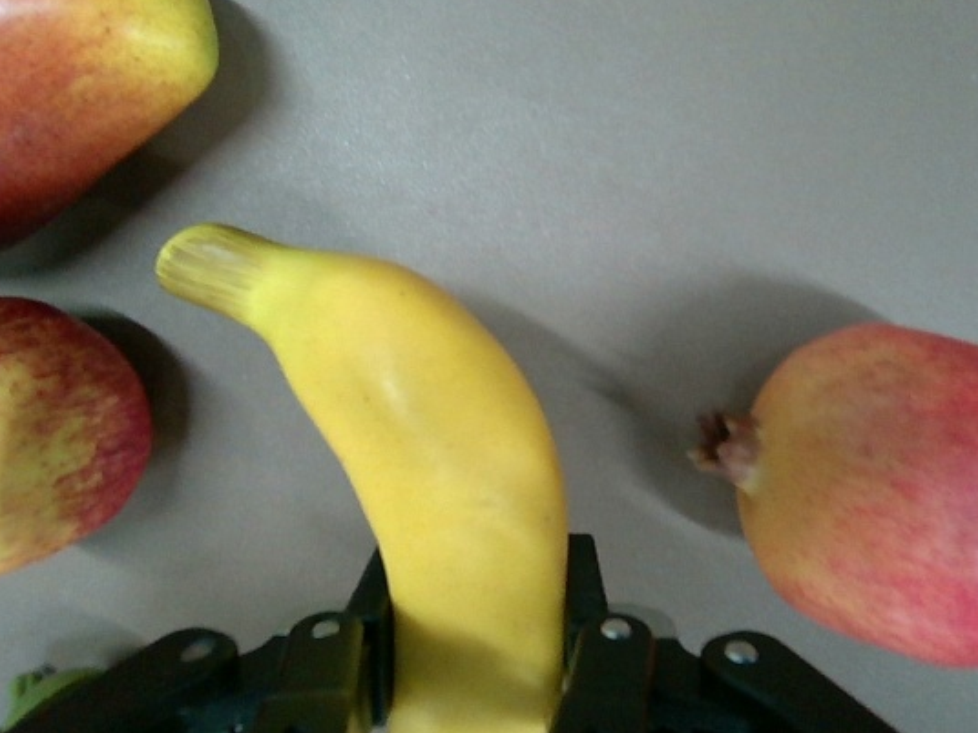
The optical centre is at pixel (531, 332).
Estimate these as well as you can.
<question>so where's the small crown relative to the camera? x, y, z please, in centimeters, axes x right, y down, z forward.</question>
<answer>(4.5, 2.6, 15.9)</answer>
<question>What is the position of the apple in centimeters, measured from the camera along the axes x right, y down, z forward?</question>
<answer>(-11.1, 2.4, 15.3)</answer>
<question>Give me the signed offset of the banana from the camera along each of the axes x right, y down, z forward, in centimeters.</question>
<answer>(-1.6, 1.8, 12.1)</answer>
